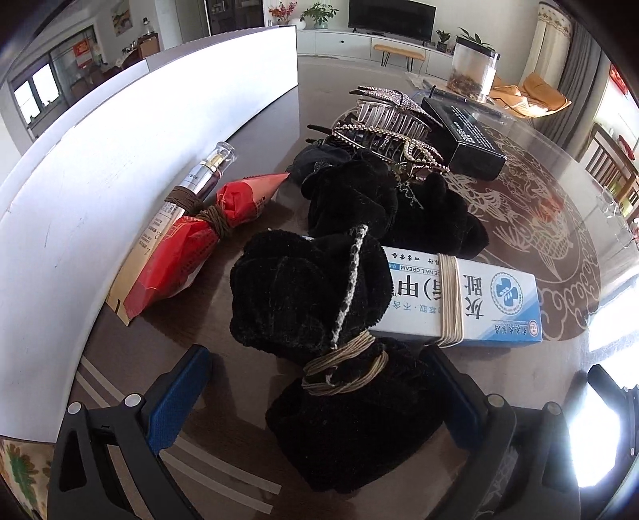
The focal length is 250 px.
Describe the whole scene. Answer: A gripper with two dark jaws is over a glossy brown table holding black velvety bundles, a blue and white box, a red packet, a black box and hair accessories. A curved white panel stands on the left. Behind the table is a bright living room with a TV on a white cabinet, plants and curtains.
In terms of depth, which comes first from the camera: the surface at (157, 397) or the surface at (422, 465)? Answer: surface at (157, 397)
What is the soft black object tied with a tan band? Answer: A black velvety pouch or cloth bundle
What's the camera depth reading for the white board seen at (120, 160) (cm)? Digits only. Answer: 10.5
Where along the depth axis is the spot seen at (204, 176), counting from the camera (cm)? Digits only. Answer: 14.8
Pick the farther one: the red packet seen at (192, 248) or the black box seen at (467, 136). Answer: black box
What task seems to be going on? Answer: Sorting or tidying small items on a table
